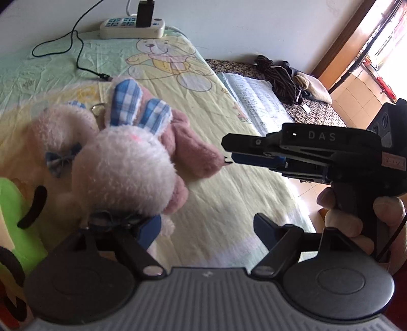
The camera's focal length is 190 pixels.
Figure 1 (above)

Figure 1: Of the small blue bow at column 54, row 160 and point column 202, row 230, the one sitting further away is point column 202, row 230.
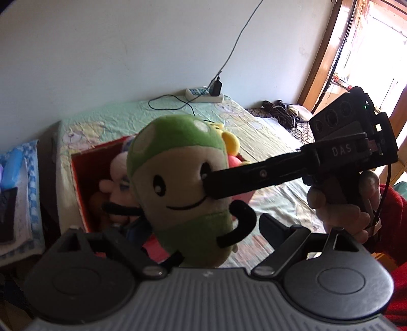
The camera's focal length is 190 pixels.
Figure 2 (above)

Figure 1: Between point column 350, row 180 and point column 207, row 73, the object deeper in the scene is point column 207, row 73.
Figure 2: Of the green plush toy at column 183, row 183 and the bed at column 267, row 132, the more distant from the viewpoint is the bed.
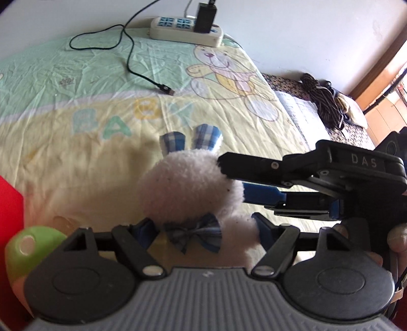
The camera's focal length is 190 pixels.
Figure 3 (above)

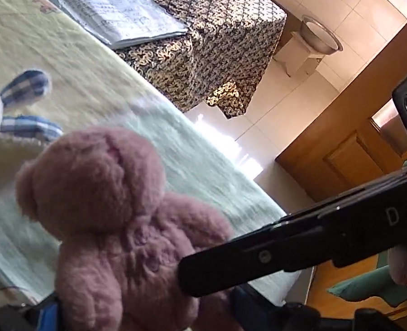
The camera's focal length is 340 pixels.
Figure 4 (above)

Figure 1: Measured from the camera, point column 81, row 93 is 231mm away.
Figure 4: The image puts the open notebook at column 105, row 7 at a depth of 568mm.
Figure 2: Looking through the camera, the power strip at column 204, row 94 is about 800mm away.
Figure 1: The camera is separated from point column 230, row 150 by 177mm.
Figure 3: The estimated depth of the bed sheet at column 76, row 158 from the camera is 175mm.
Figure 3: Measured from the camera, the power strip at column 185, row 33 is 334mm away.
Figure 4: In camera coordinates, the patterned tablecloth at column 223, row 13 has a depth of 811mm.
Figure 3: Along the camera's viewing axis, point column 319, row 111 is 611mm out.
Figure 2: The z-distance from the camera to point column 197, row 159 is 125mm.
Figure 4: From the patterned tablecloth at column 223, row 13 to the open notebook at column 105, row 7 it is 349mm.
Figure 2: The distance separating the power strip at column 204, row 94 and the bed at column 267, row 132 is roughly 324mm.
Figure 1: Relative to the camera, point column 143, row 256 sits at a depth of 68mm.
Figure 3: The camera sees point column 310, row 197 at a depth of 161mm.
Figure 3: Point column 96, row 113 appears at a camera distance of 209mm.
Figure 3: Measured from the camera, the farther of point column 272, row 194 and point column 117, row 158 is point column 117, row 158.
